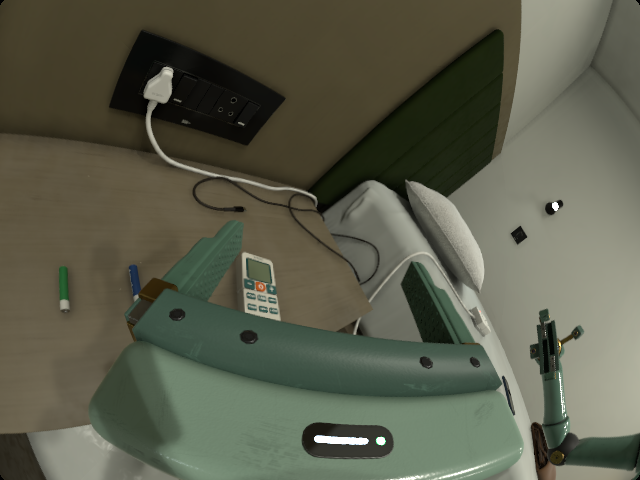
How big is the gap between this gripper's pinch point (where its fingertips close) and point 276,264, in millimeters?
237

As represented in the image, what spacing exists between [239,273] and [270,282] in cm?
4.4

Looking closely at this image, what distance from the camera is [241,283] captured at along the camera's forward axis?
28.4 cm

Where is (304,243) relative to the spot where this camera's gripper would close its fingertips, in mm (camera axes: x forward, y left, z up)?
(318, 35, 3)

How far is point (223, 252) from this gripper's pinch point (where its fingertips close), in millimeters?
65

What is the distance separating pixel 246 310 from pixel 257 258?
85 millimetres

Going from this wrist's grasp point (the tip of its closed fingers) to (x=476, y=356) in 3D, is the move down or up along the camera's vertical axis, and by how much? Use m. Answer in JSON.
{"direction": "down", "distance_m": 0.030}

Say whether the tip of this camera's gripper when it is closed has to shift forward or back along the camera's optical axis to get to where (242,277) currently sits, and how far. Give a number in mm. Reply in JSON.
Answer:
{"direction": "forward", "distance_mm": 135}

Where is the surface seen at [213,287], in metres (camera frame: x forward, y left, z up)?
(0.108, 0.052, -0.023)

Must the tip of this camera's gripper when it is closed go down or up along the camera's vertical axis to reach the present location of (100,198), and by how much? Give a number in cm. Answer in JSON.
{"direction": "up", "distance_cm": 6.0}

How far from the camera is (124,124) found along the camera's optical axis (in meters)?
0.23

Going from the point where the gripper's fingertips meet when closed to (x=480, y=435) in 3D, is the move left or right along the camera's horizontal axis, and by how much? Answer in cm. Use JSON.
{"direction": "right", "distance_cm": 3.5}

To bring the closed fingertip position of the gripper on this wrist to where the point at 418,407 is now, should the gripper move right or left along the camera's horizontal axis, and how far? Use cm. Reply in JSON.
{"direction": "right", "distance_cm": 1.9}

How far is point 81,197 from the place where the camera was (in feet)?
0.58

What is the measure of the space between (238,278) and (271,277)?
0.156 ft

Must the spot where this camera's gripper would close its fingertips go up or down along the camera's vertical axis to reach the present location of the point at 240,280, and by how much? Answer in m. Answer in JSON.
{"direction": "down", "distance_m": 0.041}

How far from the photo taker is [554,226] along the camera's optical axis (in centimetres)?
100.0

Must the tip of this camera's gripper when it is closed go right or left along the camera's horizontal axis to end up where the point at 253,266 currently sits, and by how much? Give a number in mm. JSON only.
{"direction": "left", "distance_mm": 93}

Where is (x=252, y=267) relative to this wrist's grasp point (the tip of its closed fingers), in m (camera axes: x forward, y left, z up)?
(0.155, 0.094, -0.026)

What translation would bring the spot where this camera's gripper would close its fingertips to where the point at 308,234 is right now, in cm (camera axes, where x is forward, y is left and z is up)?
(34.9, 2.9, 2.1)
